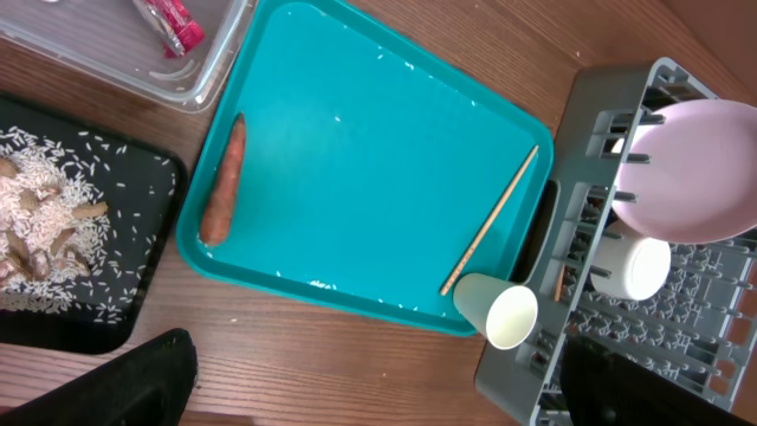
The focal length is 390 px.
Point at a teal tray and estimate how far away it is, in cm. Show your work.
Position in the image: (390, 146)
Endpoints: (322, 304), (418, 48)
Span in pixels = sqrt((418 - 322)**2 + (304 - 48)**2) = 273 px
Physical span ~ 30.2 cm
Distance from the camera = focal length * physical span / span in pixels = 390 * 30.2 / 273 = 43.1 cm
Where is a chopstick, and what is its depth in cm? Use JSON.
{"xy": [524, 166], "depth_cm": 51.9}
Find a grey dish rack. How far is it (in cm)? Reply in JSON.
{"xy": [666, 330], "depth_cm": 68.8}
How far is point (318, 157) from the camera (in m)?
0.408
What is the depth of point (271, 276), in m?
0.409
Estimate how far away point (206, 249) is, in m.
0.379
